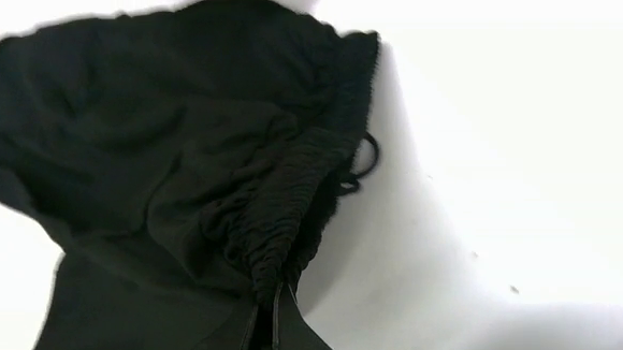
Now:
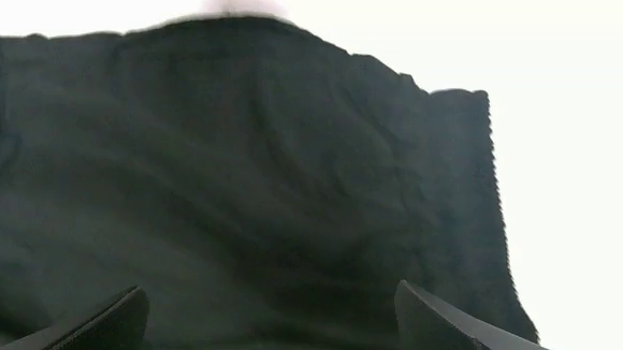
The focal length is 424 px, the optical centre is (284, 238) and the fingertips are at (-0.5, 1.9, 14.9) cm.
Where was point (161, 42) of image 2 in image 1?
[192, 15]
